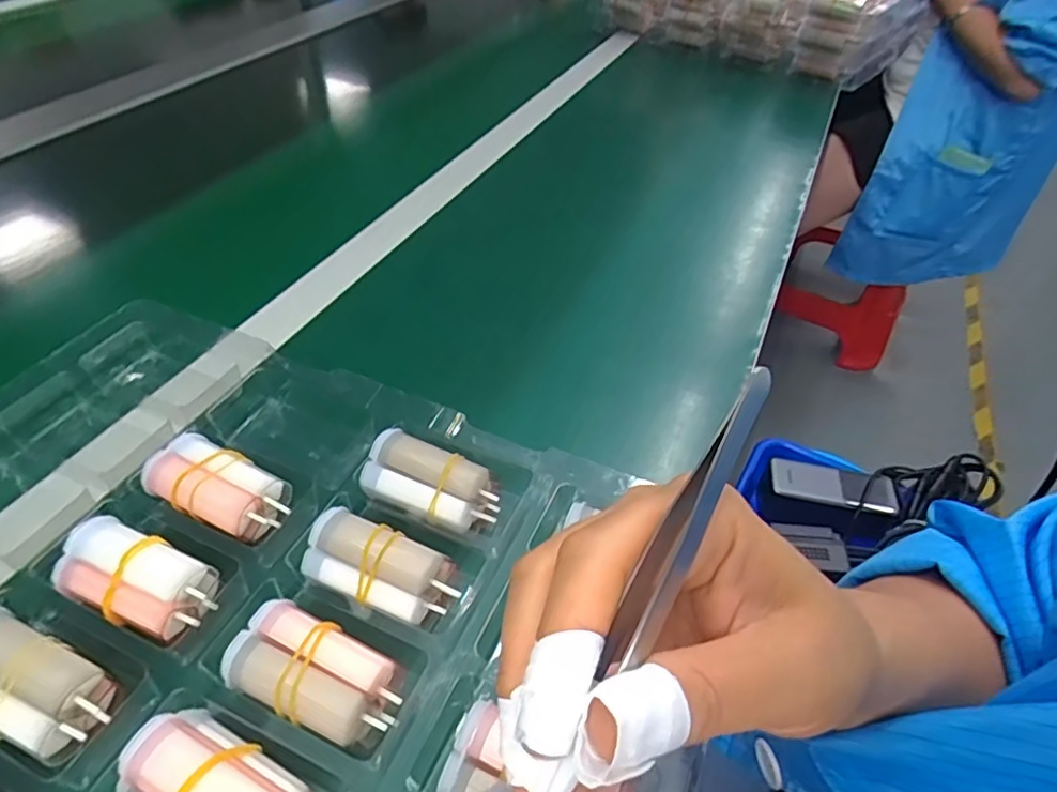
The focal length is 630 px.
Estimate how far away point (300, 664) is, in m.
0.24
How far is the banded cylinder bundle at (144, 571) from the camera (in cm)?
28.3
